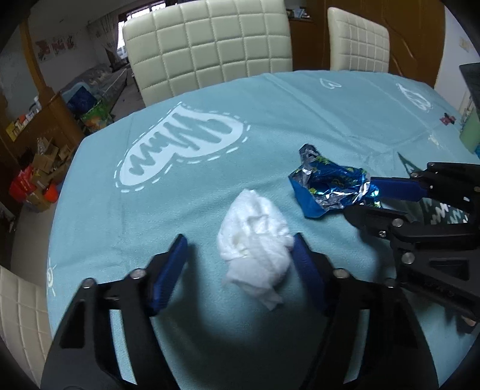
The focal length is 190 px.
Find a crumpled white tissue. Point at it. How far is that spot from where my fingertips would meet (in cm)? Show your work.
Where the fingertips would meet: at (239, 241), depth ~ 13.1 cm
Crumpled white tissue: at (255, 240), depth ~ 10.3 cm
Forward = object depth - fingertip depth = 10.3 - 13.1 = -2.8 cm
Right of the fingertips ~ 0.9 cm
Down from the fingertips ~ -0.8 cm
Straight-line distance = sqrt(forward**2 + right**2 + down**2) = sqrt((-2.8)**2 + 0.9**2 + (-0.8)**2) = 3.0 cm
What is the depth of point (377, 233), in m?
0.090
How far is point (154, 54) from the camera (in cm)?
28.4
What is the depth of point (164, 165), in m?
0.179
